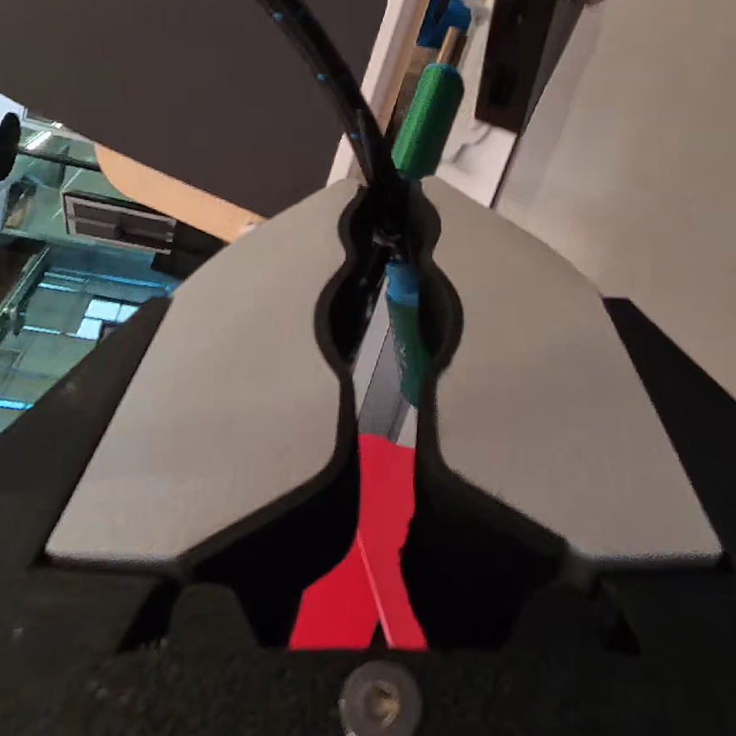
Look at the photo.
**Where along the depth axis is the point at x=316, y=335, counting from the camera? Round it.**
9 centimeters

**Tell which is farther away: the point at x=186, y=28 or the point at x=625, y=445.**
The point at x=186, y=28

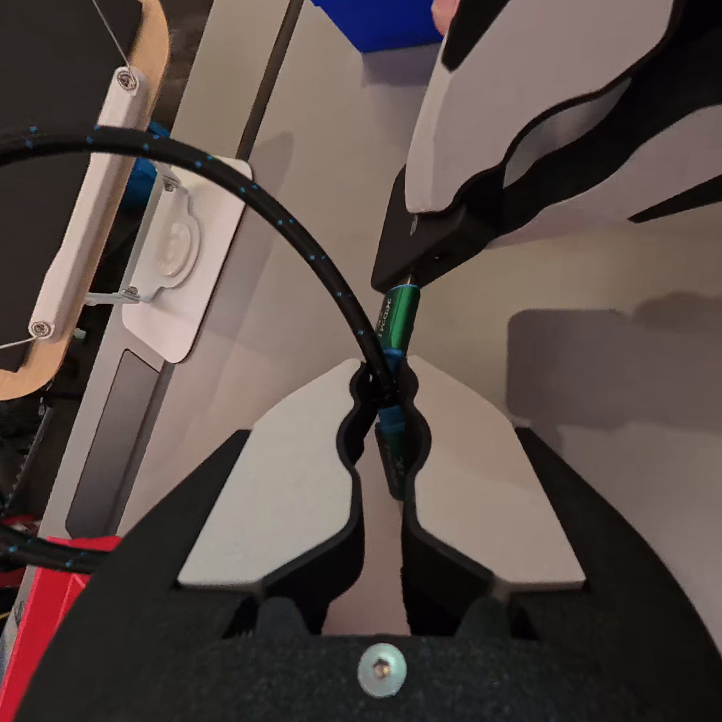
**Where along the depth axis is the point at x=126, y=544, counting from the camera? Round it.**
7 centimeters

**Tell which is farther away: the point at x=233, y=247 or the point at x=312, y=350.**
The point at x=233, y=247

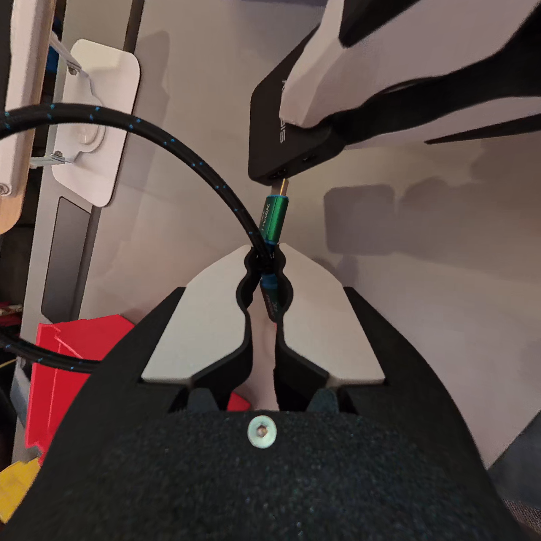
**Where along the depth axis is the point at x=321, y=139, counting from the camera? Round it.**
10 centimeters

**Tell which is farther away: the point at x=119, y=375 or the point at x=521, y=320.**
The point at x=521, y=320

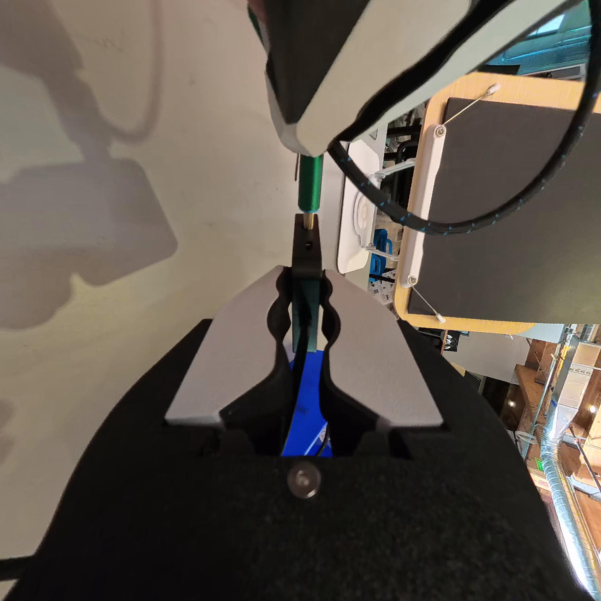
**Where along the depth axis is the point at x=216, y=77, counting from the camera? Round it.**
20 centimeters

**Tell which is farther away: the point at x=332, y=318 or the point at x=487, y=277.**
The point at x=487, y=277

